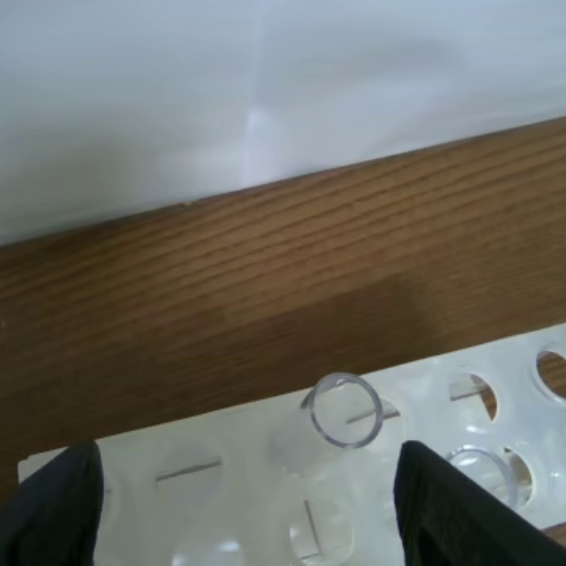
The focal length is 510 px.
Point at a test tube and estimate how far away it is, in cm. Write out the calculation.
Position in the image: (335, 423)
Edge pixels: (286, 470), (370, 386)
Size in the image = sqrt((370 - 286)**2 + (470 - 386)**2) = 119 px
Actual size ~ 3.3 cm
Depth = focal length * actual size / size in the image = 510 * 3.3 / 119 = 14.1 cm
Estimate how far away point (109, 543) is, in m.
0.132
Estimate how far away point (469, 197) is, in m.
0.307
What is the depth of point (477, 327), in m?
0.268
